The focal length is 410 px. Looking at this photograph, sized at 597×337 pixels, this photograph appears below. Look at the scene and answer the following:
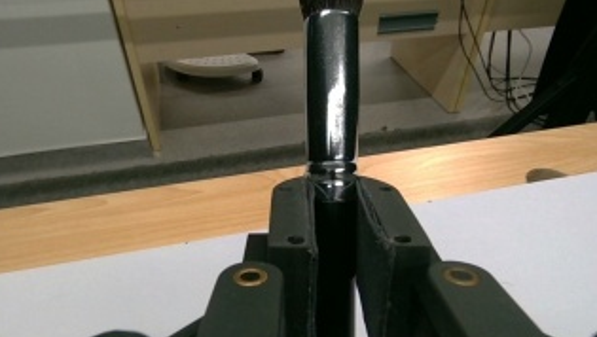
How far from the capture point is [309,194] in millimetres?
84

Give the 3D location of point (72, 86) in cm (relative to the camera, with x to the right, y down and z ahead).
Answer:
(-66.8, -24.3, 120.4)

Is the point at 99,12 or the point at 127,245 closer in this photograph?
the point at 127,245

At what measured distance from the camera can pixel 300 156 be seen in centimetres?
142.4

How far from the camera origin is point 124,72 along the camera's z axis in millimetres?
1230

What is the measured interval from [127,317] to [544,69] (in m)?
1.531

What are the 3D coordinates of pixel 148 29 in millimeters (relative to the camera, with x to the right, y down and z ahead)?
(-438, -406, 1203)

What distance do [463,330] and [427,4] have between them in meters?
1.512

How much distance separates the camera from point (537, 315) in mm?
261

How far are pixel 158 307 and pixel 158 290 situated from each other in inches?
0.53

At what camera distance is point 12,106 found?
1185 mm

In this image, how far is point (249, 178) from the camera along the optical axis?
39.3 centimetres

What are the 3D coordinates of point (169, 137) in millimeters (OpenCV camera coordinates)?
(-475, -114, 1503)

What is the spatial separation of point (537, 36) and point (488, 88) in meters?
0.285

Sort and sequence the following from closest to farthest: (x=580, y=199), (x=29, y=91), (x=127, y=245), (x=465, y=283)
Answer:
1. (x=465, y=283)
2. (x=127, y=245)
3. (x=580, y=199)
4. (x=29, y=91)

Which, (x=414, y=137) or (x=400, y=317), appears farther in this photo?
(x=414, y=137)

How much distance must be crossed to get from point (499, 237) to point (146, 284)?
0.261 metres

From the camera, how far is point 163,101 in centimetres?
171.3

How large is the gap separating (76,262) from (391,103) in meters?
1.604

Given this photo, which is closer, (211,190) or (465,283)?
(465,283)

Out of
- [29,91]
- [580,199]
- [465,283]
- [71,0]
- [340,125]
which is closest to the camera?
[465,283]

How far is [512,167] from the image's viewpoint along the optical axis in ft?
1.375

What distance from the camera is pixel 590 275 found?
0.941ft
